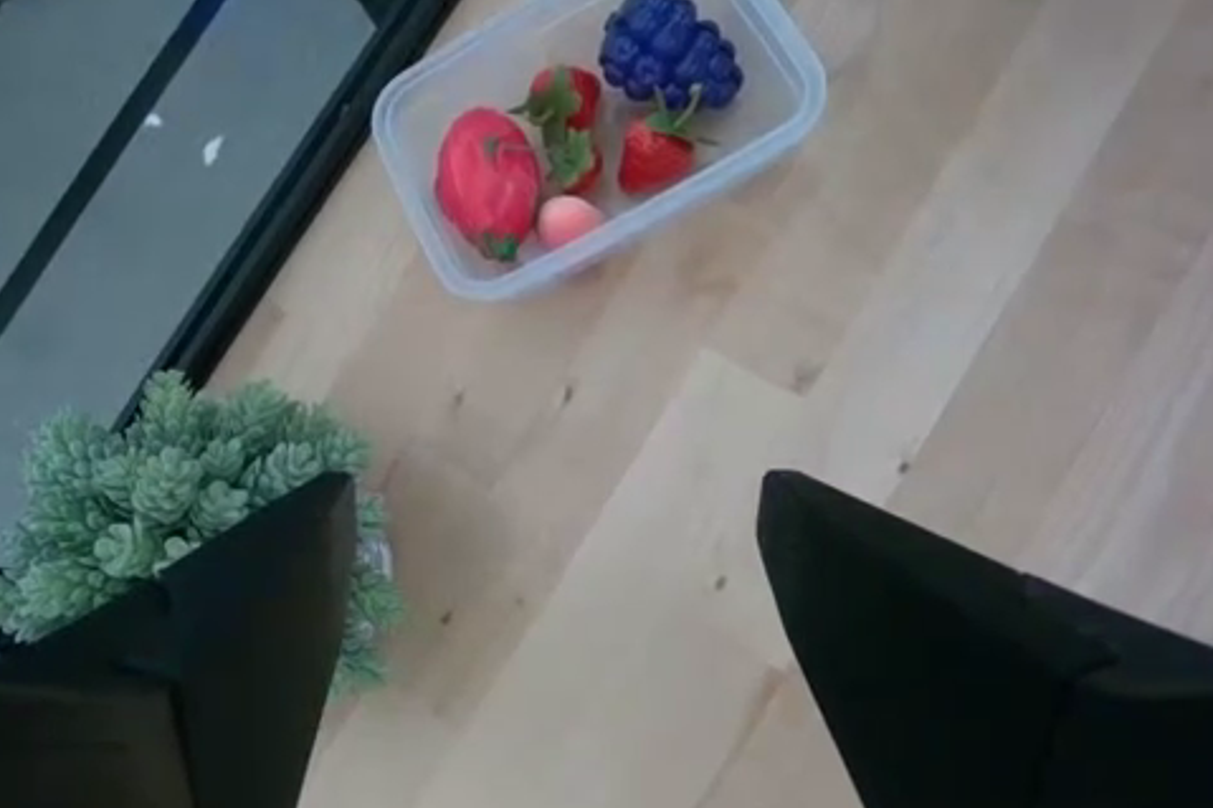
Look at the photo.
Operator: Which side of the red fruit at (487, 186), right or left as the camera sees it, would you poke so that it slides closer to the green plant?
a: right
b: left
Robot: a
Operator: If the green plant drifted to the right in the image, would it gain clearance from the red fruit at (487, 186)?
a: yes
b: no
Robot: b
